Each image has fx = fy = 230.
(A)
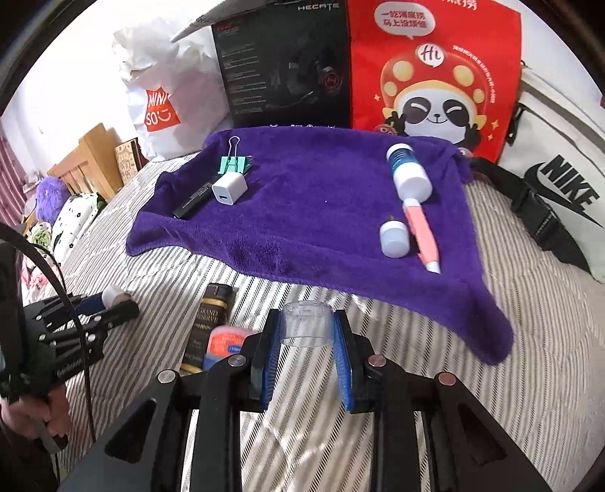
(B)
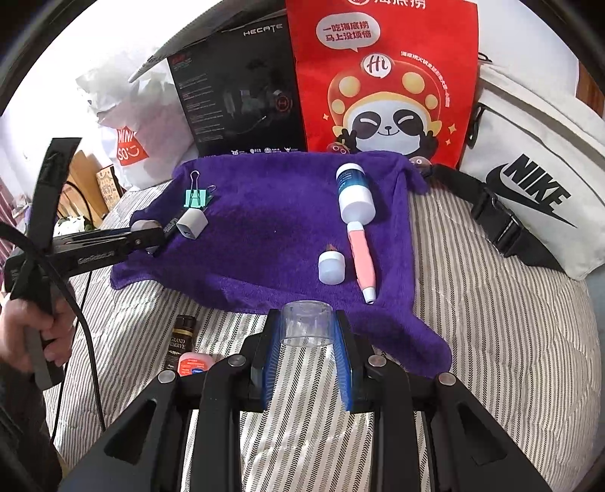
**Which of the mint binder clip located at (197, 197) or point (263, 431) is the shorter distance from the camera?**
Point (263, 431).

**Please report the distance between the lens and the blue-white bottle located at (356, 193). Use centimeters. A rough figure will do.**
22 cm.

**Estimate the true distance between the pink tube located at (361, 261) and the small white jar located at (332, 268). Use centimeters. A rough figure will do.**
3 cm.

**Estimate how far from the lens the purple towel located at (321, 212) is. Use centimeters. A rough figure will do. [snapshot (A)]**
22 cm.

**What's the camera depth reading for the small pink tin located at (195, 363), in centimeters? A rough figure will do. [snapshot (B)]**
16 cm.

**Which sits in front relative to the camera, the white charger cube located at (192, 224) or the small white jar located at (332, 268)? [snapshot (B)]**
The small white jar.

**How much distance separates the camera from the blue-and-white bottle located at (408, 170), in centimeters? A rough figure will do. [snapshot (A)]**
20 cm.

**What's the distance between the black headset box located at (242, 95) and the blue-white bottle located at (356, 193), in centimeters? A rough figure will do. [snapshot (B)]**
23 cm.

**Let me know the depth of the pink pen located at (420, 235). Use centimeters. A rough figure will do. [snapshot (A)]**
18 cm.

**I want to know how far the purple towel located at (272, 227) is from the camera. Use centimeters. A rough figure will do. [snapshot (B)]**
26 cm.

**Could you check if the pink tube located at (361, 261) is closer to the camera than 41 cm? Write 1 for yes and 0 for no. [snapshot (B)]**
1

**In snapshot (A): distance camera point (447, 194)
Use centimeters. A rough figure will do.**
20 cm.

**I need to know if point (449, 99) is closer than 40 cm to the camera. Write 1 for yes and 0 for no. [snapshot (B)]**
1

